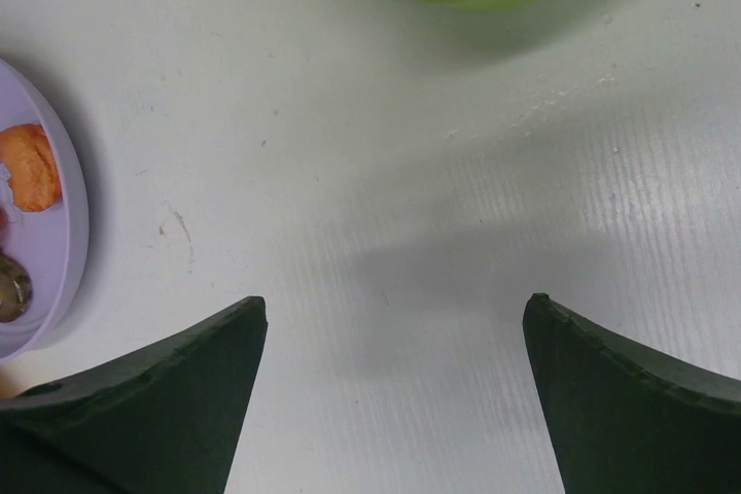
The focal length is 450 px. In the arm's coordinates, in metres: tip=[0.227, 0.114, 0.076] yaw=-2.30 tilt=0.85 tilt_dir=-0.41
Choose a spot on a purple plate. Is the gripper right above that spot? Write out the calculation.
Purple plate: at (42, 237)
Going straight down, the gripper lands at: (441, 277)
Gap right in the image ≈ -0.261 m
Gap up in the image ≈ 0.015 m
Image right, in the arm's axes = (cos(yaw), sin(yaw)) = (cos(-2.30), sin(-2.30)) = (-0.666, -0.746)
Image up, in the arm's axes = (-sin(yaw), cos(yaw)) = (0.746, -0.666)
Move = gap right × image right + gap up × image up = -0.261 × (-0.666, -0.746) + 0.015 × (0.746, -0.666) = (0.185, 0.185) m
New position = tip + move = (0.227, 0.114) + (0.185, 0.185) = (0.412, 0.299) m
Distance to move = √(0.185² + 0.185²) = 0.262 m
Lined up (within 0.02 m)? 0.262 ≥ 0.02, so no
